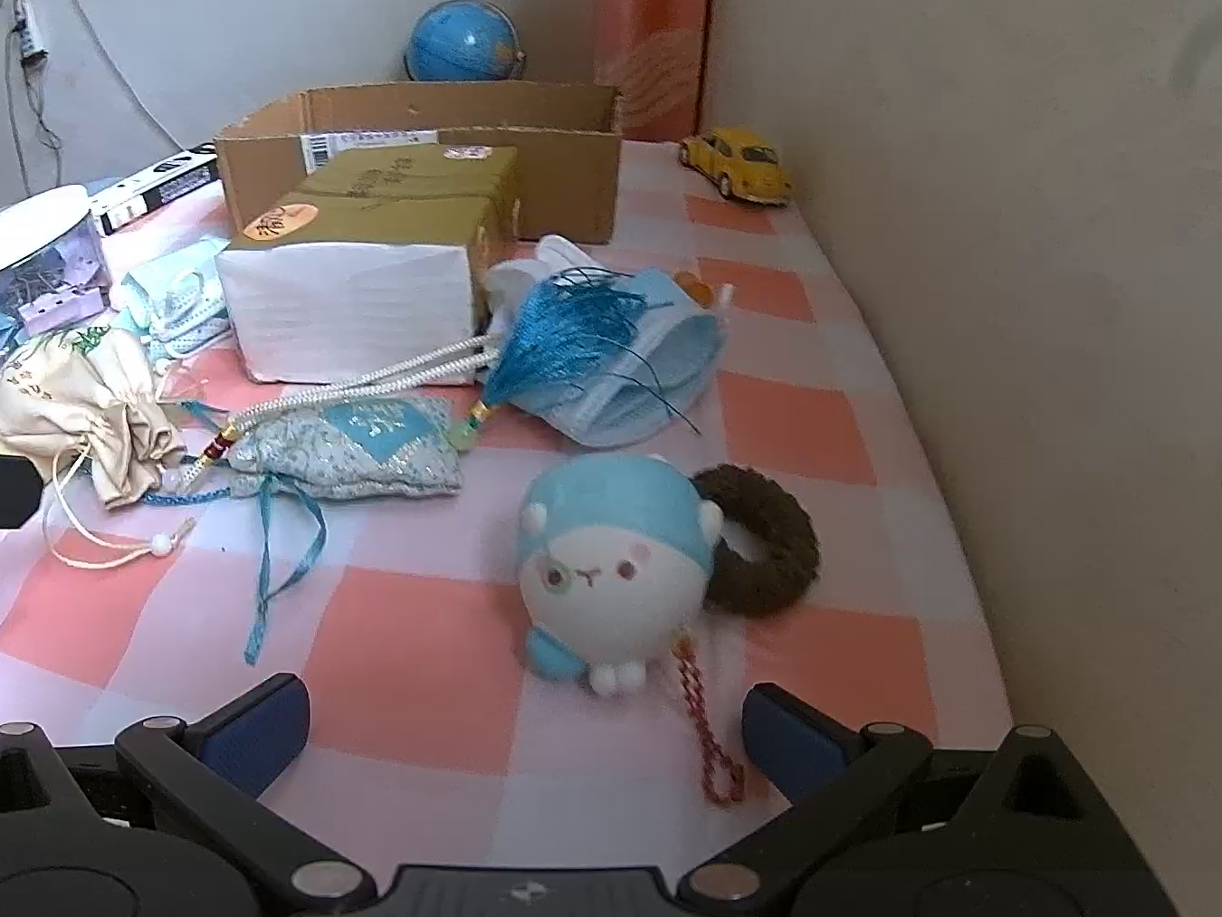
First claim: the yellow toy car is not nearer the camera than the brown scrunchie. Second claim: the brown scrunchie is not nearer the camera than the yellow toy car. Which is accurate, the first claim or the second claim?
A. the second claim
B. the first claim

B

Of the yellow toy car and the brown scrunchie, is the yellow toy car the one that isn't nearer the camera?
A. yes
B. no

A

